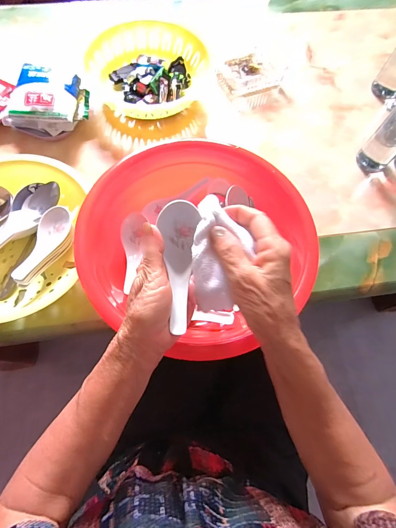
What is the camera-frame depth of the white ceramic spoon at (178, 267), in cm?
28.8
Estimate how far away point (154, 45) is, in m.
0.541
